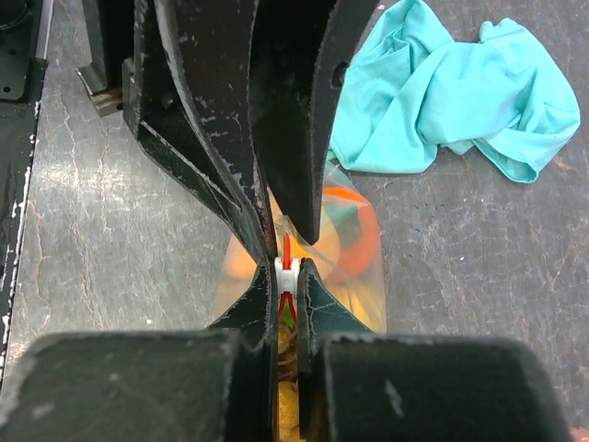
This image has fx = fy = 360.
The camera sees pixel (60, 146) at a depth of 36.2 cm.
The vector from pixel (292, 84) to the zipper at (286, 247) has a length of 6.3 cm.
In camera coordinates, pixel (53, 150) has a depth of 36.1 cm.
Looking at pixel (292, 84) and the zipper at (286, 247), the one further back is the zipper at (286, 247).
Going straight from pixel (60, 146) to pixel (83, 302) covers 15.9 cm.
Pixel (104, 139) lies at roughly 37.1 cm from the camera.
